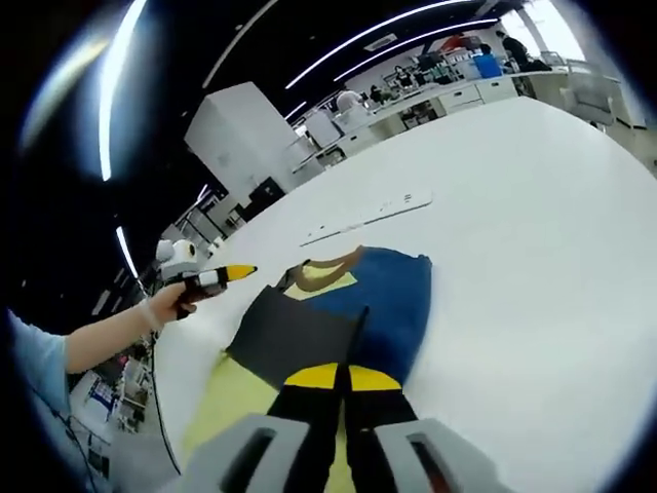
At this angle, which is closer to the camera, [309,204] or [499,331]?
[499,331]

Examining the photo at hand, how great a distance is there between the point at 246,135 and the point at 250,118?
355 millimetres

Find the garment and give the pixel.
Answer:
(359, 308)

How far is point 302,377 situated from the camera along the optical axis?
0.089 meters

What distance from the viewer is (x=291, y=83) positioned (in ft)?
12.267

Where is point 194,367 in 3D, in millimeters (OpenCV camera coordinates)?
(-356, 253, 395)

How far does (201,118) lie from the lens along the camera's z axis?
6.831 feet

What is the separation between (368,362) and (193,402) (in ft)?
1.301

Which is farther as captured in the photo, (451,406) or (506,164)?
(506,164)

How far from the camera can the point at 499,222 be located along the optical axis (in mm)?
191

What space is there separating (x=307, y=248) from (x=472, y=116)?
2.161 feet

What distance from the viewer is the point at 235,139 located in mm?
2279

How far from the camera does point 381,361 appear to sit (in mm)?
166

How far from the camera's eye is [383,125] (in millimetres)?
2218

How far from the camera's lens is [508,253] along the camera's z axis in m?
0.162

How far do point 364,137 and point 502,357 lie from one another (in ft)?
7.426

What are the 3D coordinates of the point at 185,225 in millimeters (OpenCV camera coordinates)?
(-4434, -1095, 4958)
